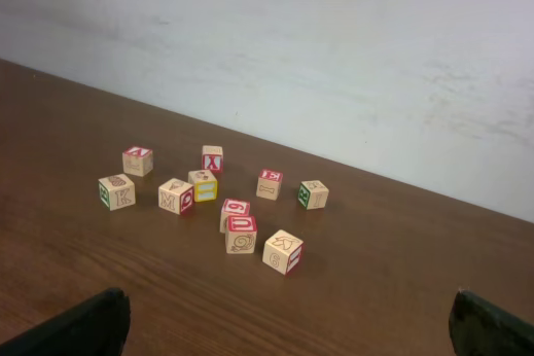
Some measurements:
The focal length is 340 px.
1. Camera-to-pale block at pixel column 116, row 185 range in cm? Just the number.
39.0
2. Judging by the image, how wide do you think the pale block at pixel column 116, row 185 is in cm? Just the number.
3.8
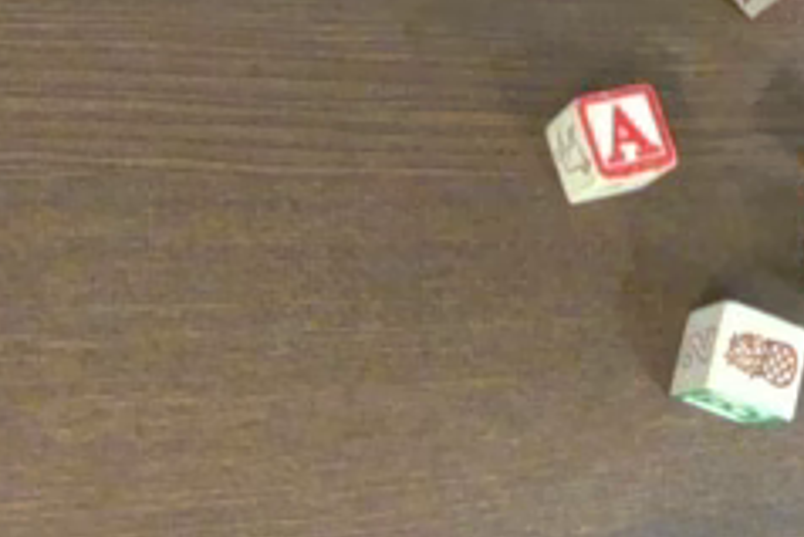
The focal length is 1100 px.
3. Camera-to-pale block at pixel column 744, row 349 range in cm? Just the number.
35.4
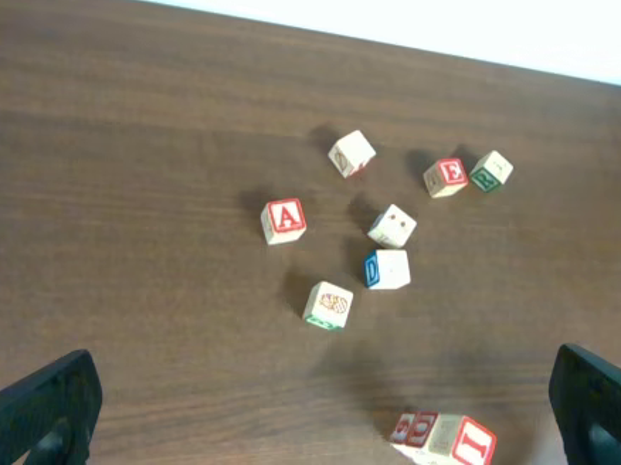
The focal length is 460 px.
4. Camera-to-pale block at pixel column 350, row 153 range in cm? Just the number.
45.6
